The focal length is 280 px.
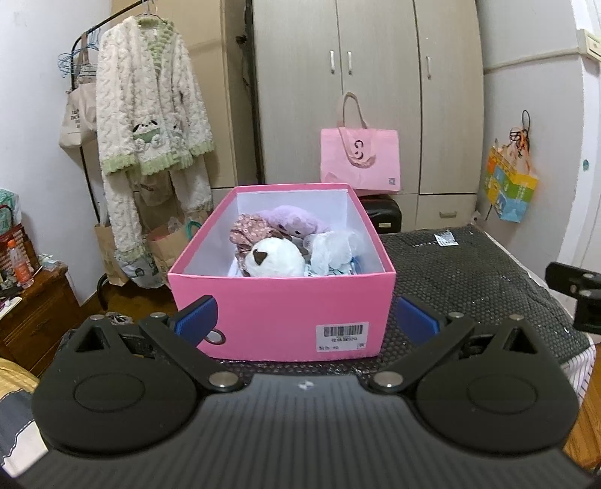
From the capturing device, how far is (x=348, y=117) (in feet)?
3.623

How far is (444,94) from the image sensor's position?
1.036m

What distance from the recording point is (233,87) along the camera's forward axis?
1.213 m

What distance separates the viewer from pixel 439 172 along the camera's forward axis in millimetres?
1192

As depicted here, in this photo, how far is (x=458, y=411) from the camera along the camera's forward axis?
42mm

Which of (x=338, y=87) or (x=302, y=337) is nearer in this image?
(x=302, y=337)

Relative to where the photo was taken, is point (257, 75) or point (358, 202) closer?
point (358, 202)

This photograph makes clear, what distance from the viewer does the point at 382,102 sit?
107.0 cm

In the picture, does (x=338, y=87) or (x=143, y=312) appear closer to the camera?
(x=338, y=87)

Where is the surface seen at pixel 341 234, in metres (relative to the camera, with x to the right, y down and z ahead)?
(0.049, 0.003, 0.365)

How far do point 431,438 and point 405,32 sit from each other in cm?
133.4

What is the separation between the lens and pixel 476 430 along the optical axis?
0.036 meters

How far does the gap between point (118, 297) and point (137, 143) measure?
1021 mm

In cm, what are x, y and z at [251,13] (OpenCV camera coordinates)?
(-22.4, -94.9, 93.0)

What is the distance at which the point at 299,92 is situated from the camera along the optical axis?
1067mm

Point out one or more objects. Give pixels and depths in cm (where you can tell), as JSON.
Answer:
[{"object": "wooden side table", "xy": [34, 312]}, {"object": "pink box", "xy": [263, 312], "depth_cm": 24.2}, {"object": "fluffy cream robe", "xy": [150, 105], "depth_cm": 83.8}, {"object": "purple plush", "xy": [297, 222], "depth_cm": 38.0}]

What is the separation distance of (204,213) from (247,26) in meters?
0.942

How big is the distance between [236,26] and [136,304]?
1.588 metres
